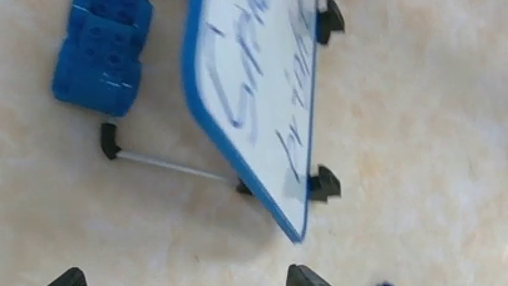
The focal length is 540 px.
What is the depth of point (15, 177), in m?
0.359
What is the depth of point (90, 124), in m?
0.383
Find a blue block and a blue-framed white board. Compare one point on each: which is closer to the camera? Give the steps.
Blue block: pixel (98, 65), depth ≈ 35.8 cm
Blue-framed white board: pixel (250, 49), depth ≈ 27.2 cm
Compare the depths: 27.2 < 35.8
Closer: blue-framed white board
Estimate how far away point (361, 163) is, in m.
0.443
